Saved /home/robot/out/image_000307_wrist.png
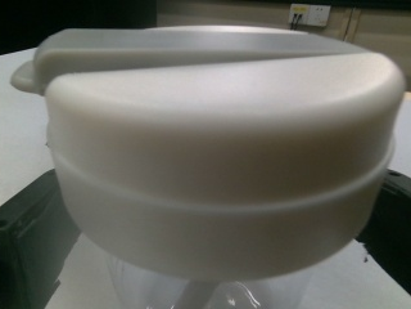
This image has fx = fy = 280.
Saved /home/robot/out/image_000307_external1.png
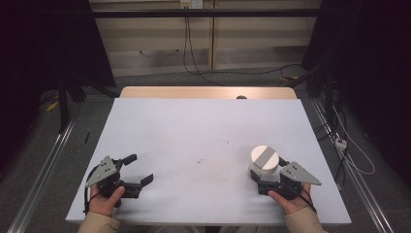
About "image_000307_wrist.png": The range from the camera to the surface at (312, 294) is 14.2 centimetres.
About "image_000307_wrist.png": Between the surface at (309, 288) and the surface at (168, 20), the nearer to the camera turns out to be the surface at (309, 288).
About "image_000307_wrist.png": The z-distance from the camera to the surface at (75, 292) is 13.5 centimetres.
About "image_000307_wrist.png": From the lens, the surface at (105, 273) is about 14.5 centimetres away.
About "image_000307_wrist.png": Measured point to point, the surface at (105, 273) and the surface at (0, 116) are 24.5 centimetres apart.
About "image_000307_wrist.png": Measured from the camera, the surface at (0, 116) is 28.9 centimetres away.
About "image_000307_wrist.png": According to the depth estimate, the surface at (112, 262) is 15.2 centimetres from the camera.
